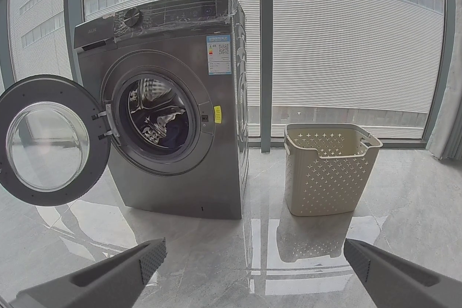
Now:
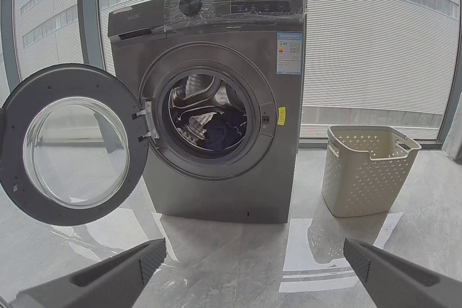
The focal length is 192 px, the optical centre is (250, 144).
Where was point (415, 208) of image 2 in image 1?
[385, 209]
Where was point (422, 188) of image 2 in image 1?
[397, 189]
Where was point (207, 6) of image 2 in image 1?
[146, 17]
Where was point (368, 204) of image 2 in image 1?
[326, 203]
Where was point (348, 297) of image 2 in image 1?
[291, 298]
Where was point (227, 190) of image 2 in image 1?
[180, 185]
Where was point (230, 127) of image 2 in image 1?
[180, 126]
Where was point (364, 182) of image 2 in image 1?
[318, 181]
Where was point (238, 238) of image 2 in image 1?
[193, 231]
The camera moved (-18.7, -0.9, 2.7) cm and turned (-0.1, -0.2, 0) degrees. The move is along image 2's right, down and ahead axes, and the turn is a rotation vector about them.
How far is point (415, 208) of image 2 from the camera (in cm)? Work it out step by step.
Match in image 1: (385, 209)
Lens distortion: too large to triangulate
Estimated depth ≈ 76.8 cm
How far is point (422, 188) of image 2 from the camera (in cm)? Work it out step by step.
Match in image 1: (397, 189)
Lens distortion: too large to triangulate
Estimated depth ≈ 88.7 cm
